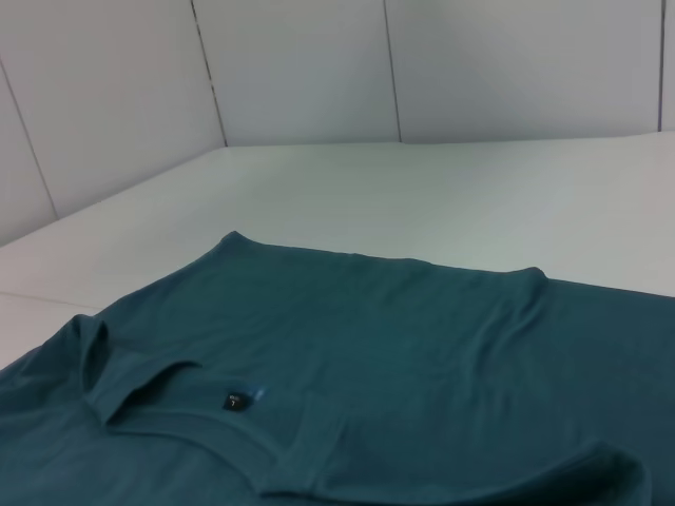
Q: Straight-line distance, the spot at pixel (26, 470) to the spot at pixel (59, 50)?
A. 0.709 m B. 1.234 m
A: A
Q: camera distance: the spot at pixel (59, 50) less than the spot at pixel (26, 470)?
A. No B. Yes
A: A
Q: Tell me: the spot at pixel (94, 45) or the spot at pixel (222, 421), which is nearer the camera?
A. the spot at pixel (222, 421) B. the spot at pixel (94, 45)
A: A
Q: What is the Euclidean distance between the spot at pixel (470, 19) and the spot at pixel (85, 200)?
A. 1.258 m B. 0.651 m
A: B
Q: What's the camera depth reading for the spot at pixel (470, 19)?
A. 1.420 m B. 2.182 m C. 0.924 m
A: C
